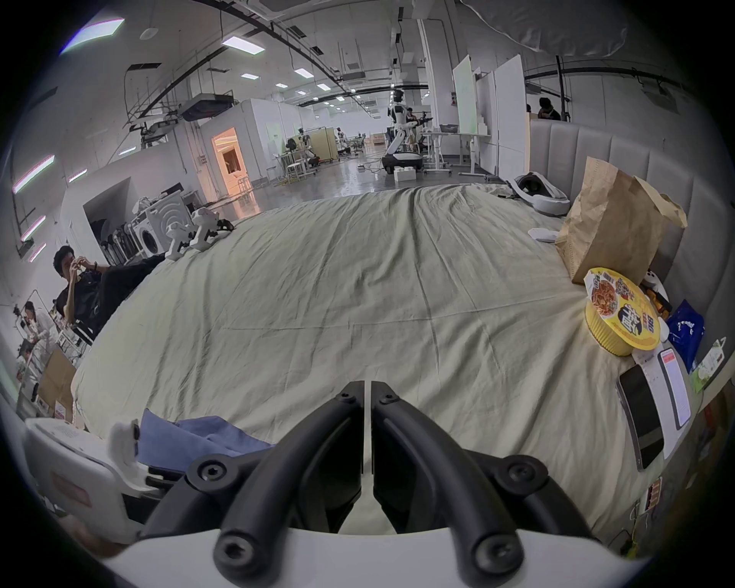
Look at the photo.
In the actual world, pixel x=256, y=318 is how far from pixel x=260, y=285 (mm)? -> 112 mm
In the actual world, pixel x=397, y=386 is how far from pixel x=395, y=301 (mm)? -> 146 mm
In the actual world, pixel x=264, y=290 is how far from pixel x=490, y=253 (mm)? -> 490 mm
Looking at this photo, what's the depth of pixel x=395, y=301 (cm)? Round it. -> 35 cm
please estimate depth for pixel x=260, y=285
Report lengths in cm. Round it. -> 45 cm
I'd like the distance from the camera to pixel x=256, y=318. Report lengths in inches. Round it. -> 14 in
